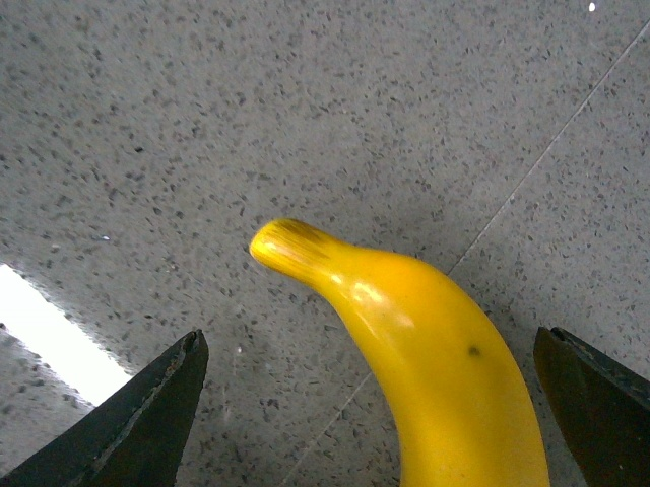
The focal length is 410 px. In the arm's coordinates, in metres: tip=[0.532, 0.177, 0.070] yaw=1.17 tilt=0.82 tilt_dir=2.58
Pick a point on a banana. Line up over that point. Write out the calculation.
Banana: pixel (445, 369)
Spot straight below the gripper: (330, 345)
Gap right in the image ≈ 0.025 m
Gap up in the image ≈ -0.007 m
Image right, in the arm's axes = (cos(yaw), sin(yaw)) = (cos(1.17), sin(1.17)) = (0.390, 0.921)
Image up, in the arm's axes = (-sin(yaw), cos(yaw)) = (-0.921, 0.390)
Move = gap right × image right + gap up × image up = 0.025 × (0.390, 0.921) + (-0.007) × (-0.921, 0.390) = (0.016, 0.020) m
New position = tip + move = (0.532, 0.177) + (0.016, 0.020) = (0.548, 0.197) m
Length of the move = √(0.016² + 0.020²) = 0.026 m
Lined up already (within 0.02 m)? 0.026 ≥ 0.02, so no
